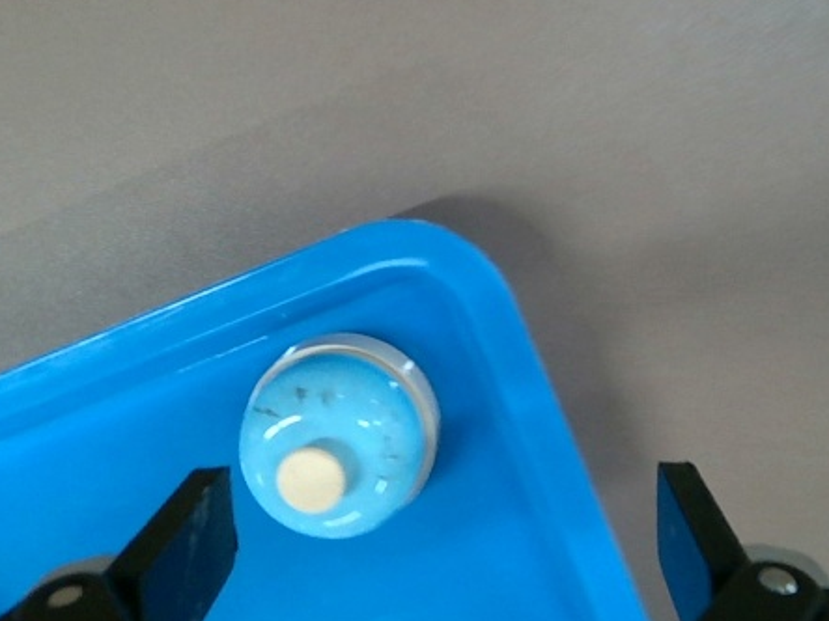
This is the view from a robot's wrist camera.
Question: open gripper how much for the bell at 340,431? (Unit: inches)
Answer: around 2.4 inches

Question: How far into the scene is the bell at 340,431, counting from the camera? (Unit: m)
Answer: around 0.214 metres

